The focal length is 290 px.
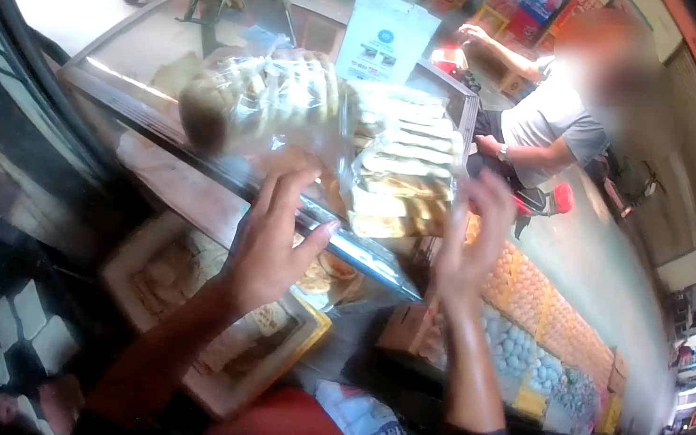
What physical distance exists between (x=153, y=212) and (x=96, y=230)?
187mm

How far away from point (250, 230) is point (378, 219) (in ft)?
0.493

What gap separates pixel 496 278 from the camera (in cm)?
101.3

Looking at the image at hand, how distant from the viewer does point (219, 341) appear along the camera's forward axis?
79.5 cm

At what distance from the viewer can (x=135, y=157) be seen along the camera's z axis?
59.4 cm

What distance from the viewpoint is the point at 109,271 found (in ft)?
1.981

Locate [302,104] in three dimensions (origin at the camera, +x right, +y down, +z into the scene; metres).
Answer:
(-0.052, -0.140, 0.337)

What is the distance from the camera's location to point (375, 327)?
4.416 ft

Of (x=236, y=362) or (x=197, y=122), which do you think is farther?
(x=236, y=362)

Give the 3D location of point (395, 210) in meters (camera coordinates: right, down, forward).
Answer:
(0.057, -0.008, 0.345)

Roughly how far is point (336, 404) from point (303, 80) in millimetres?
1194

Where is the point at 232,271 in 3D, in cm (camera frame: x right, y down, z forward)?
(-10.8, 5.1, 25.4)

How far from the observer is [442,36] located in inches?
93.37

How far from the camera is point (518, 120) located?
0.999 m

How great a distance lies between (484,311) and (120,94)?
1185mm

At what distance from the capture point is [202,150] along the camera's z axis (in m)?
0.332

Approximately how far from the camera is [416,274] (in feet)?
1.237

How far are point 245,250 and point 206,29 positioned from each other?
0.817 meters

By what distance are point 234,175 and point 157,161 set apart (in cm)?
46.9
